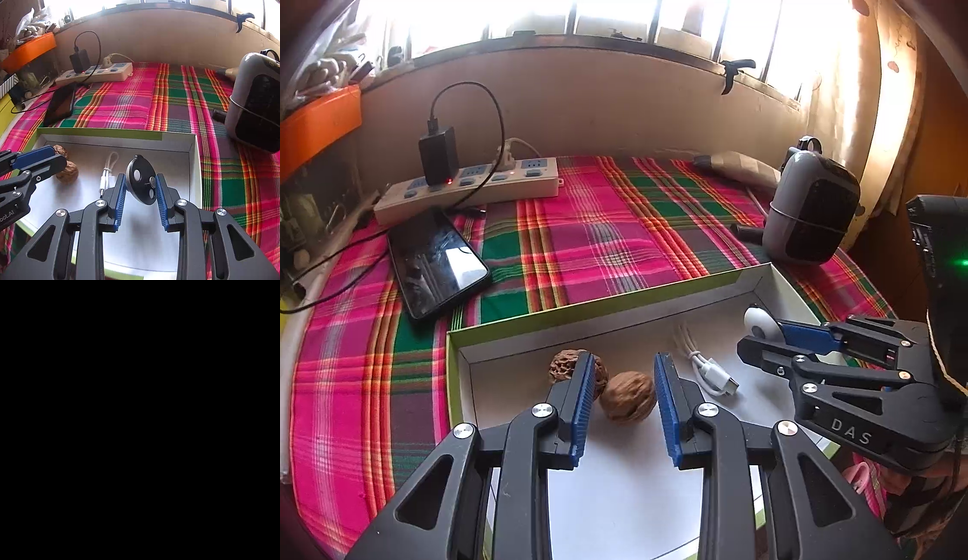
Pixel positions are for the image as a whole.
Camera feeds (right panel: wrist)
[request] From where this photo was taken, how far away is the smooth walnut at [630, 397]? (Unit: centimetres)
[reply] 12.0 centimetres
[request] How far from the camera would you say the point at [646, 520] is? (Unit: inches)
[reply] 3.9 inches
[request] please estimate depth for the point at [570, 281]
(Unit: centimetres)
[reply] 20.3 centimetres
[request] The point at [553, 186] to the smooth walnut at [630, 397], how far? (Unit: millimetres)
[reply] 253 millimetres
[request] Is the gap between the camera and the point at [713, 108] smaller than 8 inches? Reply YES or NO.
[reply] NO
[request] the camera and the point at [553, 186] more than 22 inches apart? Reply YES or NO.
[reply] NO
